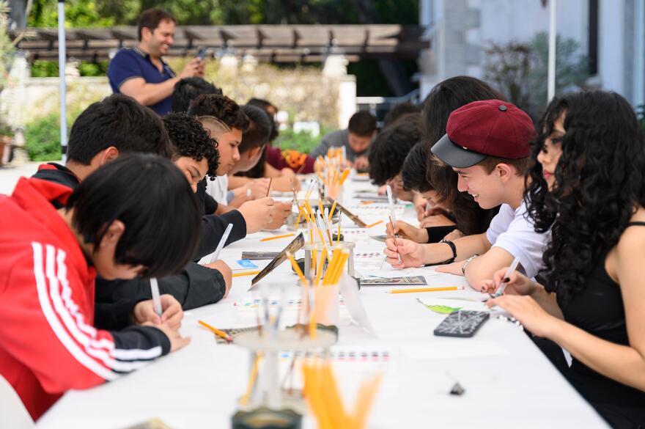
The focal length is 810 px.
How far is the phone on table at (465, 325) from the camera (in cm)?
179.6
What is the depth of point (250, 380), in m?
1.253
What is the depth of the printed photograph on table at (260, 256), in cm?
287.1
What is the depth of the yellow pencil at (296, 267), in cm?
197.6
